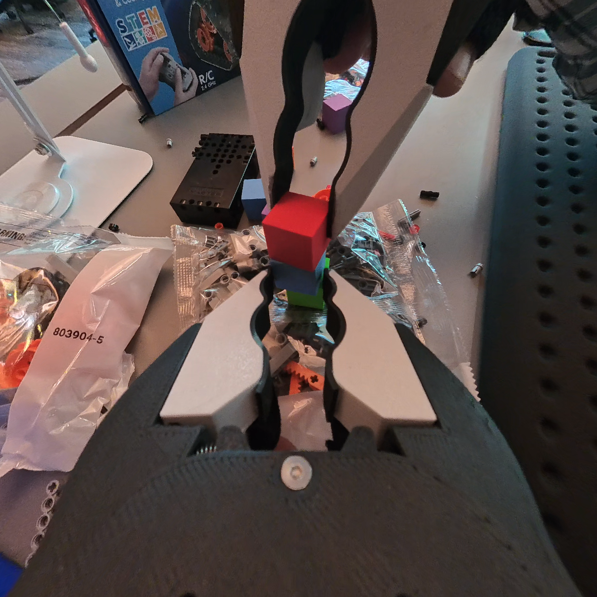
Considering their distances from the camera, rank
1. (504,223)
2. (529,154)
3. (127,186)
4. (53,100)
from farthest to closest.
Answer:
(53,100), (127,186), (529,154), (504,223)

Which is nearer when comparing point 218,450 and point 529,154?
point 218,450

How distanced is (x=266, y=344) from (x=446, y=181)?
0.23 m

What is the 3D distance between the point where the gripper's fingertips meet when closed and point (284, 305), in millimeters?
28

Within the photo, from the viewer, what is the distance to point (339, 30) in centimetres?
11.0

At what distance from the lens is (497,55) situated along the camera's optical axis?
34.2 centimetres

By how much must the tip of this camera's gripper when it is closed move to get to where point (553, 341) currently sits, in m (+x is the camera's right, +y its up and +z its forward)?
(0.155, -0.041, 0.000)

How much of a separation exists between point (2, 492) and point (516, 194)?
16.63 inches

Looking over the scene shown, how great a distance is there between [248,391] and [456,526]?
5.0 centimetres

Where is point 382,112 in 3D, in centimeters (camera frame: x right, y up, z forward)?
(2.9, 6.5, 8.7)

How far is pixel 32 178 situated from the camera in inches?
11.07

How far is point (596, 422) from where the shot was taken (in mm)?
132

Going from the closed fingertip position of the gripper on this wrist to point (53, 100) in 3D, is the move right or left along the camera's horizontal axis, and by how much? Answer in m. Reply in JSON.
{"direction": "left", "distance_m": 0.362}

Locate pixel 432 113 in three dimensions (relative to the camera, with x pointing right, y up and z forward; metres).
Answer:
(0.157, 0.217, 0.295)

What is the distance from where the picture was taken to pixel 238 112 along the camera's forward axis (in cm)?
32.4

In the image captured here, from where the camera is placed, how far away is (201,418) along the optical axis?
0.206 ft

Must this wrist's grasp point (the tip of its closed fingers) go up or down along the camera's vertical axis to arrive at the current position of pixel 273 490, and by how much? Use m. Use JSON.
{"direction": "down", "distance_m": 0.051}

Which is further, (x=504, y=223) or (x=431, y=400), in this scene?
(x=504, y=223)

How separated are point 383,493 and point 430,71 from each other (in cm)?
11.4

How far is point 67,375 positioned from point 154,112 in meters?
0.34

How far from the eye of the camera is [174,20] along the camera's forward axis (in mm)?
280

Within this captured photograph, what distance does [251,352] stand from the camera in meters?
0.08

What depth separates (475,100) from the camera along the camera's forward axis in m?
0.30

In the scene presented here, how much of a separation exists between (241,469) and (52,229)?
274 mm

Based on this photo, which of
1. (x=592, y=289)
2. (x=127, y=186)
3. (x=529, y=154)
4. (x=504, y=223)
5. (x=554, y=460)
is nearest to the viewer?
(x=554, y=460)

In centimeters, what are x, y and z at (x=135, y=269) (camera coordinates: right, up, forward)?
(-12.1, 2.2, 18.6)

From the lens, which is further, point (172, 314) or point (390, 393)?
point (172, 314)
